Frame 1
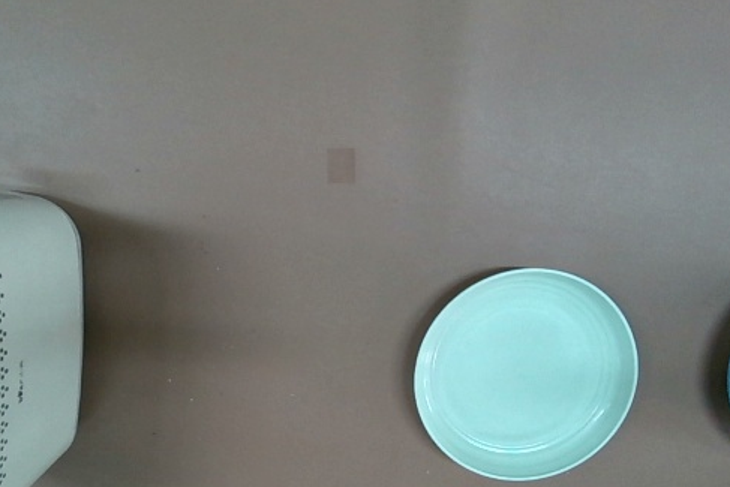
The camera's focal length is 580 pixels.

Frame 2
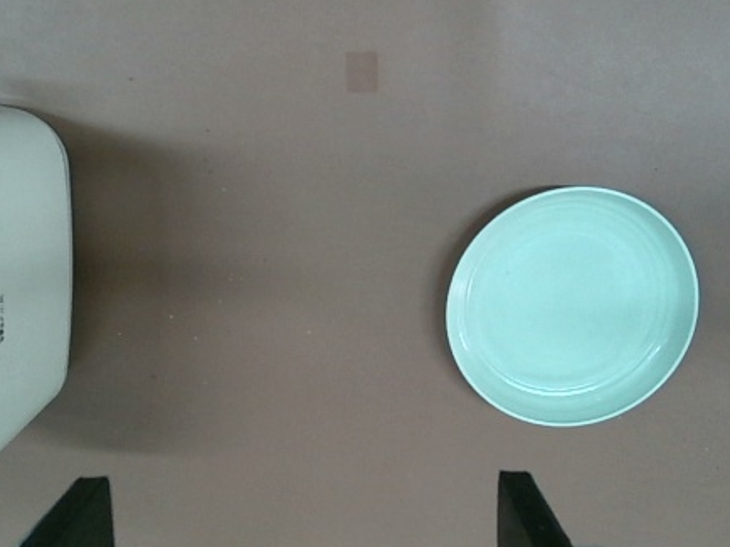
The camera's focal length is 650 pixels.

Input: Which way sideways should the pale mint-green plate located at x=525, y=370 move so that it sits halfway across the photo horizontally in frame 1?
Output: left
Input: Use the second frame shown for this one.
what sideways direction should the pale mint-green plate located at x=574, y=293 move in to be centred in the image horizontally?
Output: left
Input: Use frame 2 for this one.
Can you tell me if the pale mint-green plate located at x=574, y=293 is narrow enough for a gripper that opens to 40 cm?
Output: yes
